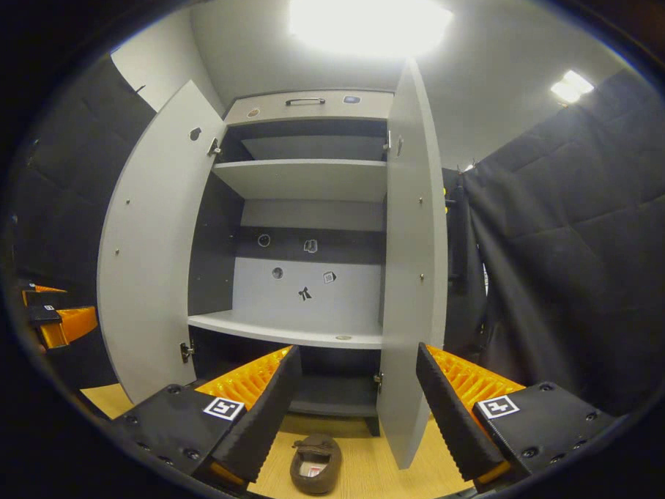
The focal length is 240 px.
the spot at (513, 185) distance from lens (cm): 82.6
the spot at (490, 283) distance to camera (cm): 97.1
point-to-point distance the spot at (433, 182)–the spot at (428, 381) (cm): 20.3
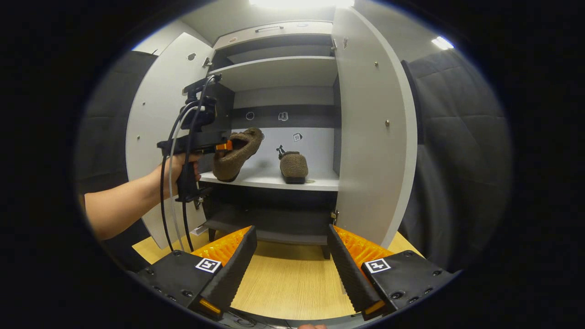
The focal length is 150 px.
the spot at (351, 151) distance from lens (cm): 28.1
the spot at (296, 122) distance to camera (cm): 62.6
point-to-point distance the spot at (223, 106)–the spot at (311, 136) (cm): 43.7
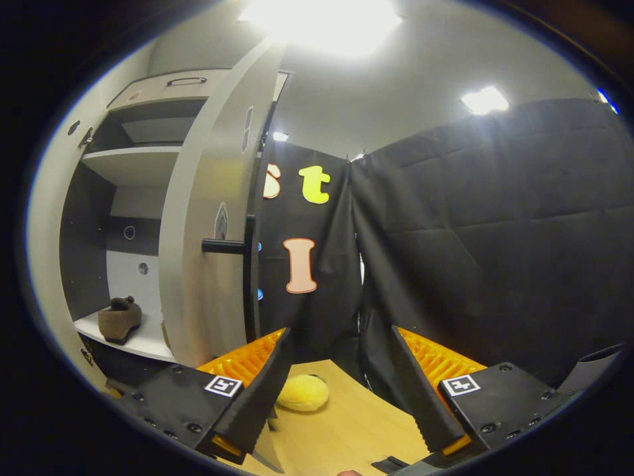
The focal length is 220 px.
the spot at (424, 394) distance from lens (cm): 5.7
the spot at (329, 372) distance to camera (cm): 76.6
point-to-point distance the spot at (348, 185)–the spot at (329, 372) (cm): 118.2
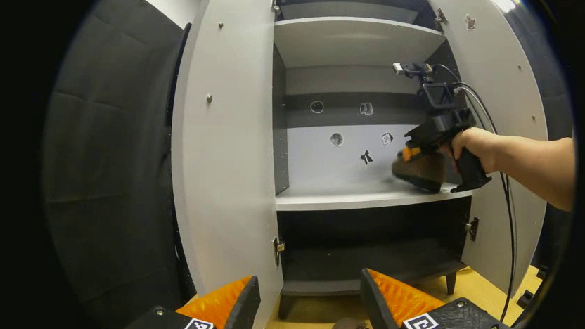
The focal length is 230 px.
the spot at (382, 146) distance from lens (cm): 65.9
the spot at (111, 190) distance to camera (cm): 81.7
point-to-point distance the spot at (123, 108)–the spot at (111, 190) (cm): 47.4
